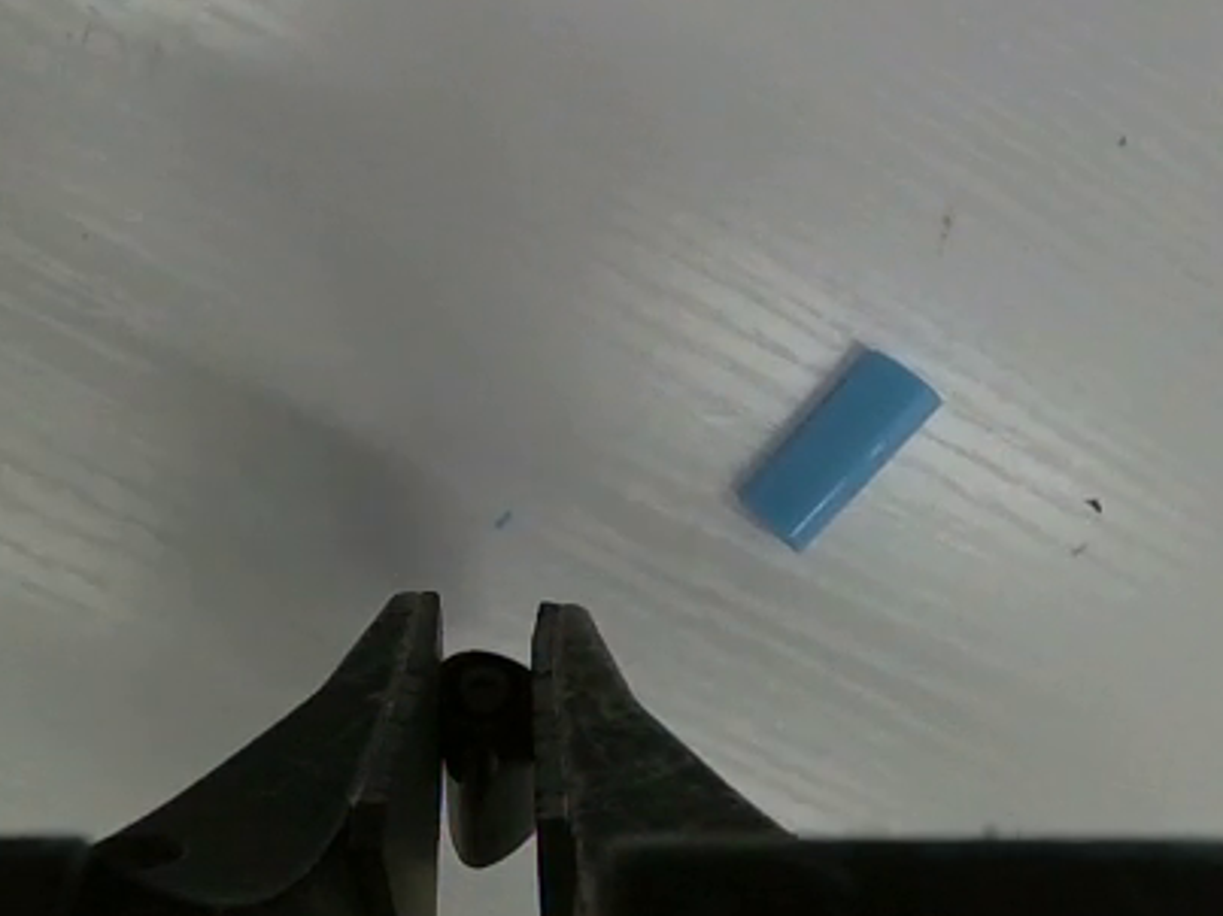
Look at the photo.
How much length does the light blue cap near column 878, row 401 have?
about 0.030 m
Camera distance of the light blue cap near column 878, row 401?
about 0.170 m
More than 0.03 m wide: is that true of the light blue cap near column 878, row 401?
no
